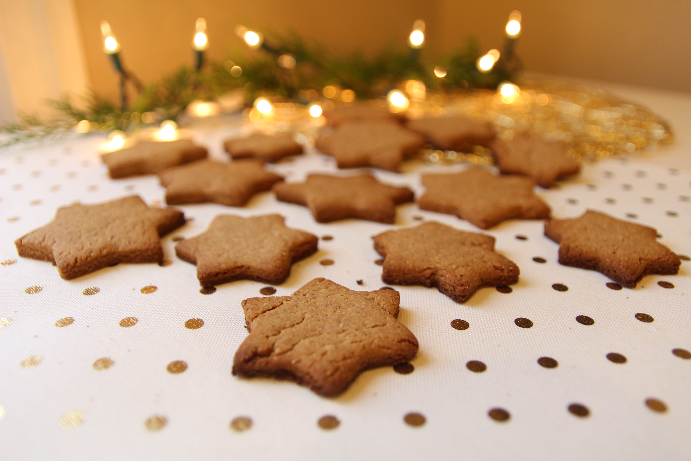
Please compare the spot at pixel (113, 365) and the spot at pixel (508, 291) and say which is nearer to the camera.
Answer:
The spot at pixel (113, 365)
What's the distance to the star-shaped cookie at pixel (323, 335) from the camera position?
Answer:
8.6 inches
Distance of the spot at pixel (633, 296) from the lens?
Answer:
9.9 inches
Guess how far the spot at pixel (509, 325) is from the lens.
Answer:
9.3 inches
